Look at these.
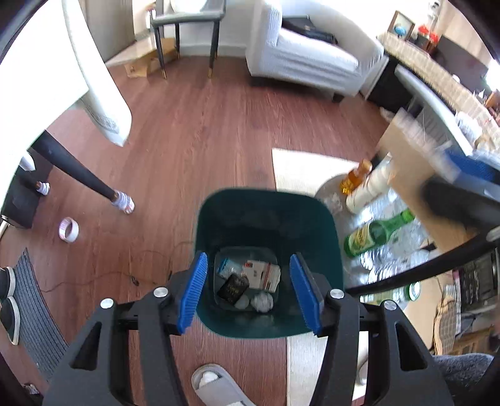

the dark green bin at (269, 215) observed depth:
38.4 centimeters
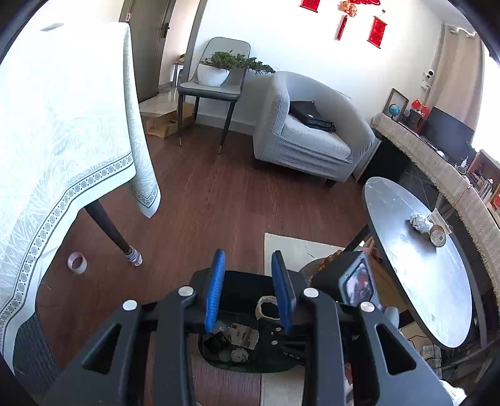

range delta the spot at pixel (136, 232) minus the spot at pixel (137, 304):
64.2 centimeters
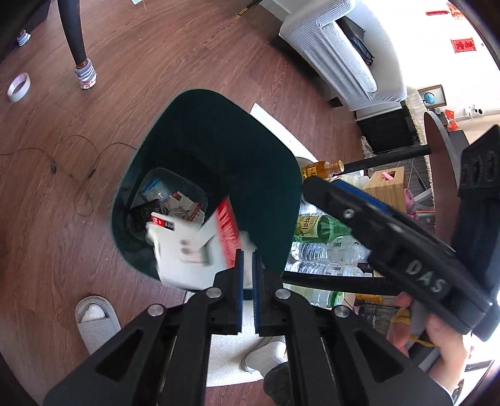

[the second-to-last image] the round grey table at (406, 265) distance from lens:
21.0 centimeters
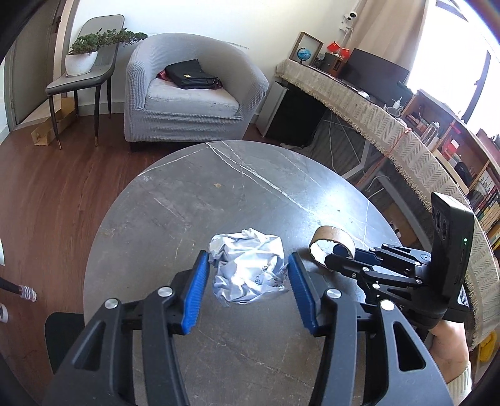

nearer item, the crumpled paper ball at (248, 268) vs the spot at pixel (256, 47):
The crumpled paper ball at (248, 268)
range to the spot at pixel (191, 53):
92.7 centimeters
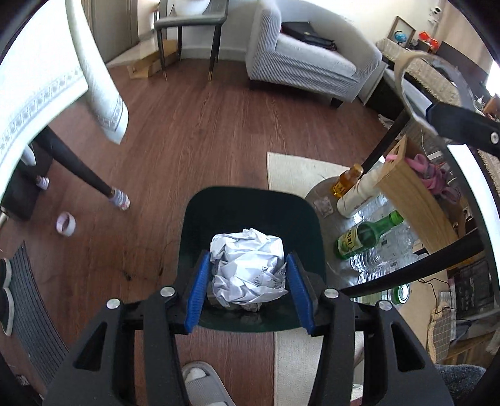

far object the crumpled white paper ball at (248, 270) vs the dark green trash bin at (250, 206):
The dark green trash bin
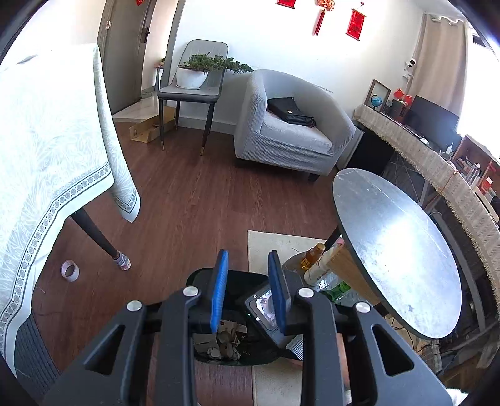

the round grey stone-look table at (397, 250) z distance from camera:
26.0 centimeters
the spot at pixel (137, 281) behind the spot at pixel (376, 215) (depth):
27.2 centimeters
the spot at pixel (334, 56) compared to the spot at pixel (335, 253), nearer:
The spot at pixel (335, 253)
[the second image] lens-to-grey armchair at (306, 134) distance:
100.9 centimeters
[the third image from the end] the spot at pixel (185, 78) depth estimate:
82.1 centimeters
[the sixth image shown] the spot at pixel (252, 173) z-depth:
127.2 centimeters
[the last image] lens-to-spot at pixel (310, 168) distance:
122.0 centimeters
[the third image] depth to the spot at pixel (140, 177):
37.4 centimeters
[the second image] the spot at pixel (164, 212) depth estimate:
82.2 centimeters
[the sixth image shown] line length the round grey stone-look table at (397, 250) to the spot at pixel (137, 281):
77.8 centimeters
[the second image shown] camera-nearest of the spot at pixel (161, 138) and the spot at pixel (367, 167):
The spot at pixel (161, 138)
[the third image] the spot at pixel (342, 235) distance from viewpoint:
36.7 centimeters
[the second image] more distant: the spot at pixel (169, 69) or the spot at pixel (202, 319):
The spot at pixel (169, 69)
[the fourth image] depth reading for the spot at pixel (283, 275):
11.2 centimeters
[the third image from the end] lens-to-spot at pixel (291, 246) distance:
20.4 centimeters
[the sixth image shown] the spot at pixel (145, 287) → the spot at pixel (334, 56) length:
200.3 centimeters
